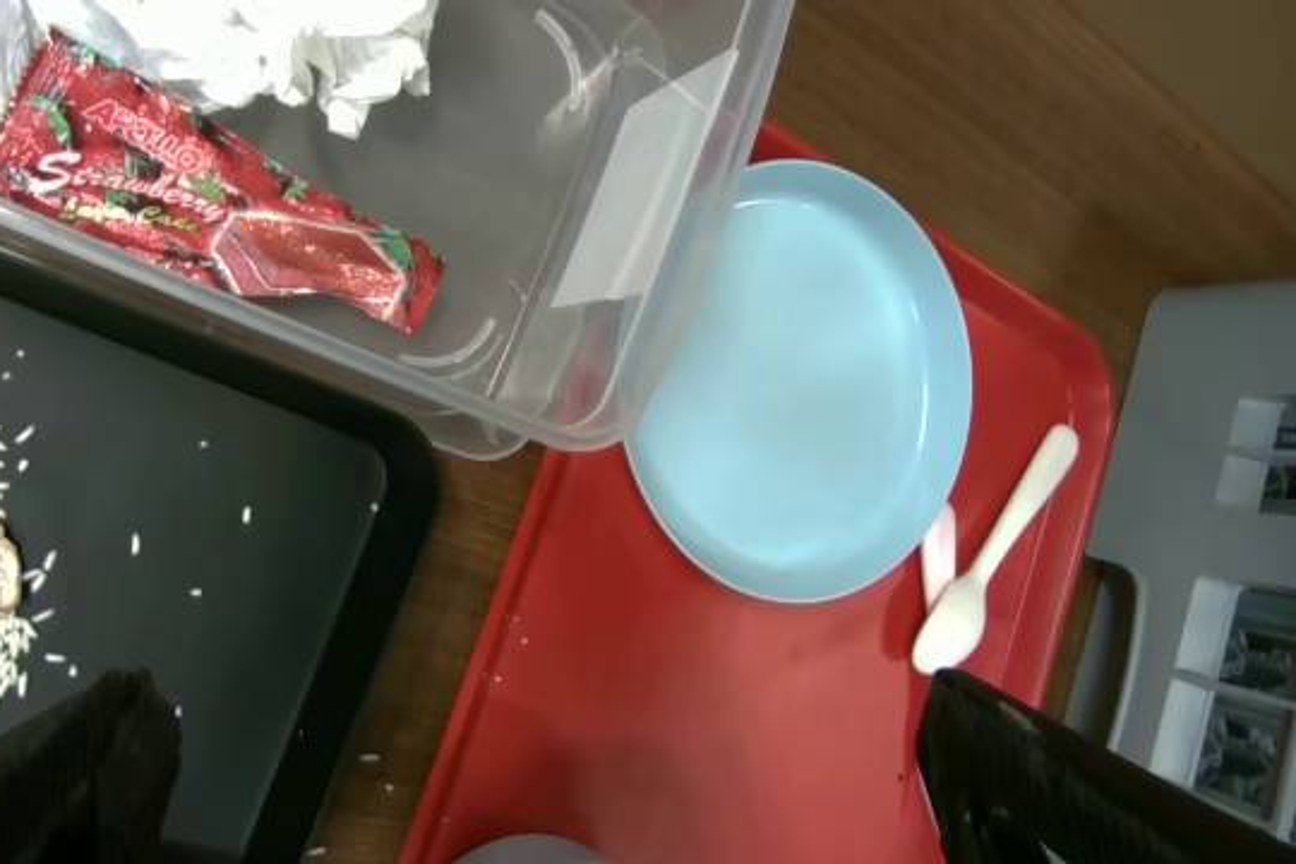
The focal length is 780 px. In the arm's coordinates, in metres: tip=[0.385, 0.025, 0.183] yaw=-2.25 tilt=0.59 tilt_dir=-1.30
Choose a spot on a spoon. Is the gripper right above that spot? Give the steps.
Spoon: pixel (956, 622)
Spot straight below the gripper: (346, 535)
Gap right in the picture ≈ 0.278 m
Gap up in the picture ≈ -0.050 m
Picture right, in the arm's axes = (cos(yaw), sin(yaw)) = (cos(-2.25), sin(-2.25)) = (-0.628, -0.778)
Picture up, in the arm's axes = (-sin(yaw), cos(yaw)) = (0.778, -0.628)
Move = gap right × picture right + gap up × picture up = 0.278 × (-0.628, -0.778) + (-0.050) × (0.778, -0.628) = (-0.213, -0.185) m
Target = tip + move = (0.385, 0.025) + (-0.213, -0.185) = (0.172, -0.160) m
Length of the move = √((-0.213)² + (-0.185)²) = 0.282 m
Lined up (within 0.02 m)? 0.282 ≥ 0.02, so no
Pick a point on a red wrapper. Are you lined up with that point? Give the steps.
Red wrapper: pixel (111, 157)
Spot straight below the gripper: (346, 535)
Gap right in the picture ≈ -0.073 m
Gap up in the picture ≈ 0.119 m
Picture right, in the arm's axes = (cos(yaw), sin(yaw)) = (cos(-2.25), sin(-2.25)) = (-0.628, -0.778)
Picture up, in the arm's axes = (-sin(yaw), cos(yaw)) = (0.778, -0.628)
Move = gap right × picture right + gap up × picture up = -0.073 × (-0.628, -0.778) + 0.119 × (0.778, -0.628) = (0.138, -0.018) m
Target = tip + move = (0.385, 0.025) + (0.138, -0.018) = (0.523, 0.007) m
Length of the move = √(0.138² + (-0.018)²) = 0.139 m
Lined up (within 0.02 m)? 0.139 ≥ 0.02, so no
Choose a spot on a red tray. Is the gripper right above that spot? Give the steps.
Red tray: pixel (687, 716)
Spot straight below the gripper: (346, 535)
Gap right in the picture ≈ 0.141 m
Gap up in the picture ≈ -0.082 m
Picture right, in the arm's axes = (cos(yaw), sin(yaw)) = (cos(-2.25), sin(-2.25)) = (-0.628, -0.778)
Picture up, in the arm's axes = (-sin(yaw), cos(yaw)) = (0.778, -0.628)
Move = gap right × picture right + gap up × picture up = 0.141 × (-0.628, -0.778) + (-0.082) × (0.778, -0.628) = (-0.152, -0.058) m
Target = tip + move = (0.385, 0.025) + (-0.152, -0.058) = (0.233, -0.033) m
Length of the move = √((-0.152)² + (-0.058)²) = 0.163 m
Lined up (within 0.02 m)? 0.163 ≥ 0.02, so no
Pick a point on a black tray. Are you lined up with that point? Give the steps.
Black tray: pixel (128, 387)
Spot straight below the gripper: (346, 535)
Gap right in the picture ≈ -0.069 m
Gap up in the picture ≈ 0.050 m
Picture right, in the arm's axes = (cos(yaw), sin(yaw)) = (cos(-2.25), sin(-2.25)) = (-0.628, -0.778)
Picture up, in the arm's axes = (-sin(yaw), cos(yaw)) = (0.778, -0.628)
Move = gap right × picture right + gap up × picture up = -0.069 × (-0.628, -0.778) + 0.050 × (0.778, -0.628) = (0.082, 0.022) m
Target = tip + move = (0.385, 0.025) + (0.082, 0.022) = (0.467, 0.047) m
Length of the move = √(0.082² + 0.022²) = 0.085 m
Lined up (within 0.02 m)? 0.085 ≥ 0.02, so no
